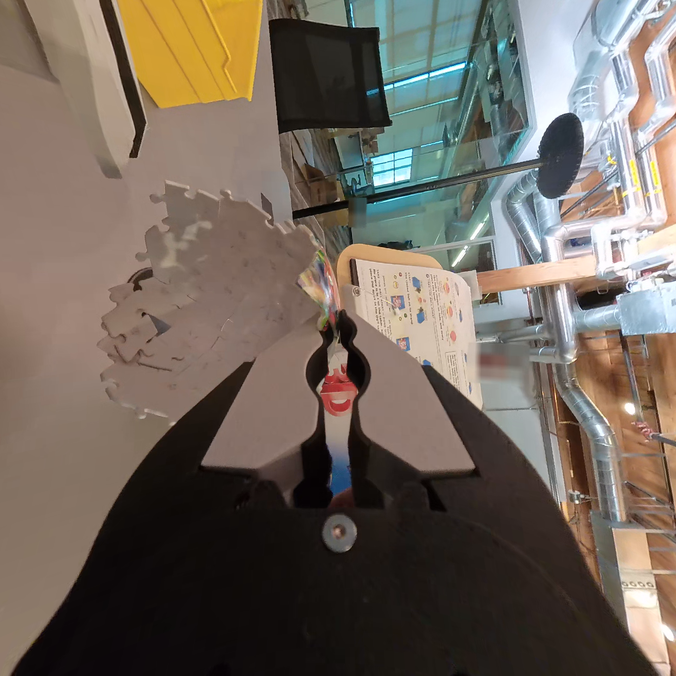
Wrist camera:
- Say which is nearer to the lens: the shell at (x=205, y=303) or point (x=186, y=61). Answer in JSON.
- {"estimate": "shell at (x=205, y=303)"}
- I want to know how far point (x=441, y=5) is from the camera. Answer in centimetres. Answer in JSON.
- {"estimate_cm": 436.7}
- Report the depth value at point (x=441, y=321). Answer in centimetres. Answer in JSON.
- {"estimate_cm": 47.6}
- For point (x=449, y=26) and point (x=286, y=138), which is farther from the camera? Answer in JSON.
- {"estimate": "point (x=449, y=26)"}
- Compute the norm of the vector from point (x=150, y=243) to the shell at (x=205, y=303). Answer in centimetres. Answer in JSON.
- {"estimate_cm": 4.2}
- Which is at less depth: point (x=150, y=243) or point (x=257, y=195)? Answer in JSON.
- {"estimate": "point (x=150, y=243)"}
